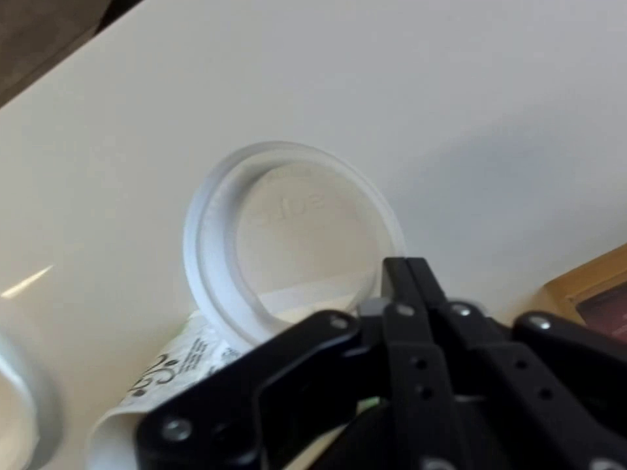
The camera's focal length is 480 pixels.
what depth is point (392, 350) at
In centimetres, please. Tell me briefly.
Seen from the camera, point (392, 350) lies at a depth of 10.2 centimetres.
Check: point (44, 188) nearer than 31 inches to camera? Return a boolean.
true
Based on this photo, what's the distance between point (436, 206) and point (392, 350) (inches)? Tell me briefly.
Between point (436, 206) and point (392, 350), the distance is 8.3 inches.
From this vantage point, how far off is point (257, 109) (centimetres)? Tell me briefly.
Along the camera's viewing axis, point (257, 109) is 28.5 centimetres out.
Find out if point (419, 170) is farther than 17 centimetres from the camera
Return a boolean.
true
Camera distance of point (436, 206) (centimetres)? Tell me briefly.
Point (436, 206) appears at a camera distance of 29.9 centimetres.
